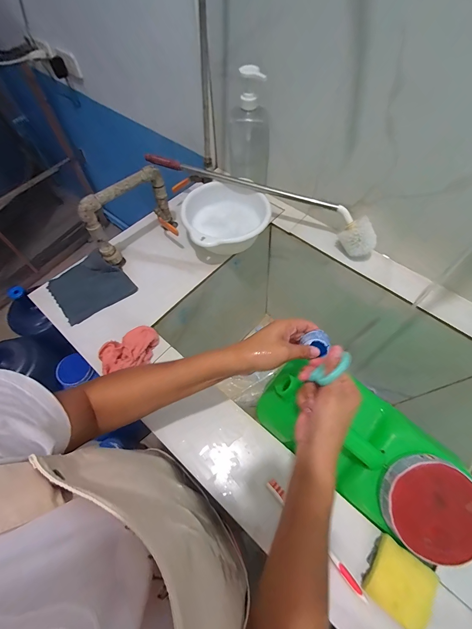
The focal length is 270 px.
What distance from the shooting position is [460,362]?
24.06 inches

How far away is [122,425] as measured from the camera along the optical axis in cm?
35.2

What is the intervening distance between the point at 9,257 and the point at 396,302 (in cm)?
187.3

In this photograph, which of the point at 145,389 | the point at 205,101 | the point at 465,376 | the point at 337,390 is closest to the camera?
the point at 337,390

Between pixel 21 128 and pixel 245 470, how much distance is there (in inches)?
79.28

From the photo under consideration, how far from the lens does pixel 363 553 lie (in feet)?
1.26

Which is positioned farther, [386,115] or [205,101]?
[205,101]

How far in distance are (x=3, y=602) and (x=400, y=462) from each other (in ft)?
1.41

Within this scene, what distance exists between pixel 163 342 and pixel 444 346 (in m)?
0.61

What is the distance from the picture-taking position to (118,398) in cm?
34.0

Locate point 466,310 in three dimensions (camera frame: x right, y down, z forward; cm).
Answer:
(47.1, -0.8, 55.9)

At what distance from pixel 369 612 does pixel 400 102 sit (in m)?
0.77

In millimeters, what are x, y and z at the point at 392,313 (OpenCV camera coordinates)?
(359, -1, 626)

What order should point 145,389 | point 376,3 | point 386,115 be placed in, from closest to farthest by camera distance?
point 145,389, point 376,3, point 386,115

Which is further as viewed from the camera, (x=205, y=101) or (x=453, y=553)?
(x=205, y=101)

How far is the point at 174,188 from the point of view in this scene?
681 mm

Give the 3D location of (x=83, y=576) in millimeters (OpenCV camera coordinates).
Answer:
(-98, 169, 176)

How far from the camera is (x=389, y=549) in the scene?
0.37m

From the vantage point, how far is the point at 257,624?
0.27m

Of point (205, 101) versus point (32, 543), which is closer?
point (32, 543)

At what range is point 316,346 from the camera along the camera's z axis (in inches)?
14.19

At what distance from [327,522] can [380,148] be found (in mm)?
624

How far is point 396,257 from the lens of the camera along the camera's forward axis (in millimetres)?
621
